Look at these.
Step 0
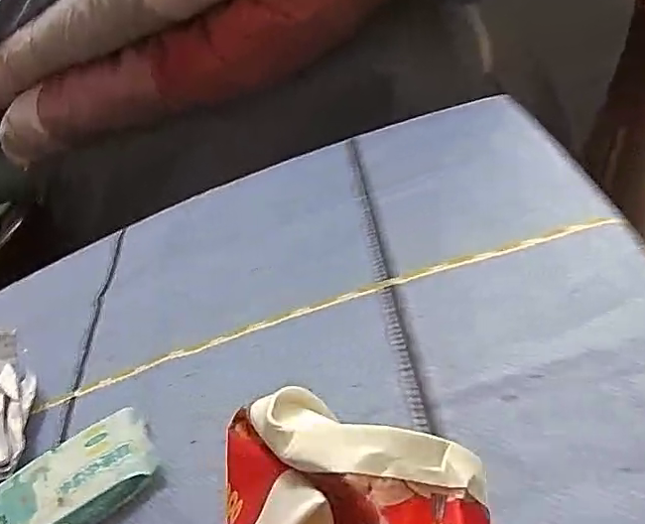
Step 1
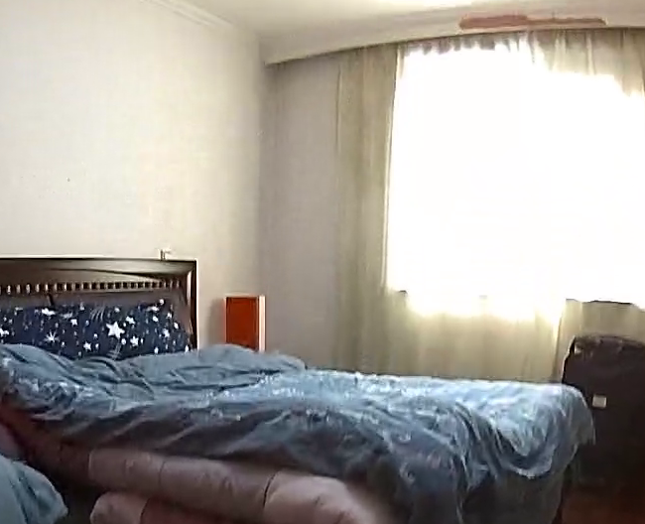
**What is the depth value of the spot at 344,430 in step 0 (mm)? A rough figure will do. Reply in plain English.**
Measured from the camera, the spot at 344,430 in step 0 is 103 millimetres away.

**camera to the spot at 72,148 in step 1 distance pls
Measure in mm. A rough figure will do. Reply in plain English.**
Looking through the camera, the spot at 72,148 in step 1 is about 2725 millimetres away.

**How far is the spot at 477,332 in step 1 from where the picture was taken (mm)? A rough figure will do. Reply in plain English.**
The estimated depth of the spot at 477,332 in step 1 from the camera is 3276 millimetres.

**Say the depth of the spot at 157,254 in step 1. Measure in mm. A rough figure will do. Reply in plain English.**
Along the camera's viewing axis, the spot at 157,254 in step 1 is 3192 millimetres out.

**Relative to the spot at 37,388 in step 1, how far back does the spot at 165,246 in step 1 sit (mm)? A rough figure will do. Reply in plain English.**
Taking the spot at 37,388 in step 1 as the reference, the spot at 165,246 in step 1 is farther away by 2061 millimetres.

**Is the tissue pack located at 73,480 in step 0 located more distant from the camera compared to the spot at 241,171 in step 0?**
No

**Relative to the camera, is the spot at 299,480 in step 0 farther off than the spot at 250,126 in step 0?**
No

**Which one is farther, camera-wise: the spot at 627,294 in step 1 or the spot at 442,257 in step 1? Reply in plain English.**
Between the spot at 627,294 in step 1 and the spot at 442,257 in step 1, the greater distance from the camera belongs to the spot at 442,257 in step 1.

